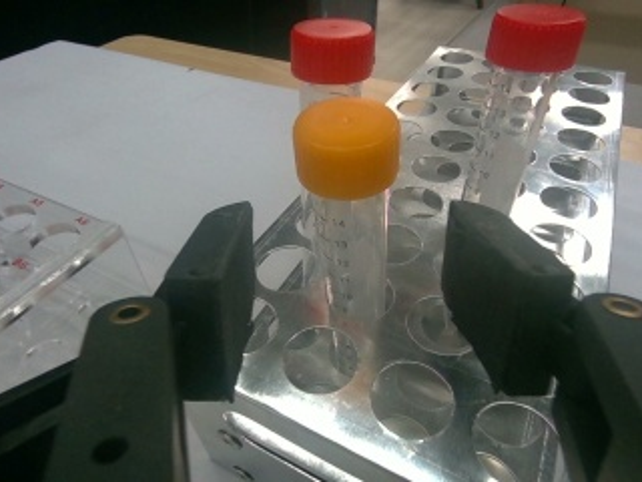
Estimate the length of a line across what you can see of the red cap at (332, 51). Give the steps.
Actual span ~ 2.0 cm
Edges: (291, 51), (374, 51)
Apparent span = 374 - 291 = 83 px
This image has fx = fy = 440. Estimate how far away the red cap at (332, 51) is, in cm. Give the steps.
Distance = focal length * actual span / apparent span = 440 * 2.0 / 83 = 10.6 cm
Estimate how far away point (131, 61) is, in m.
0.456
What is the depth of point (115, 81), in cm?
41.7
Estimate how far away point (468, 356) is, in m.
0.108
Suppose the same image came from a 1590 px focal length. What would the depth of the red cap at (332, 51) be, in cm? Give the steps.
Distance = focal length * actual span / apparent span = 1590 * 2.0 / 83 = 38.3 cm
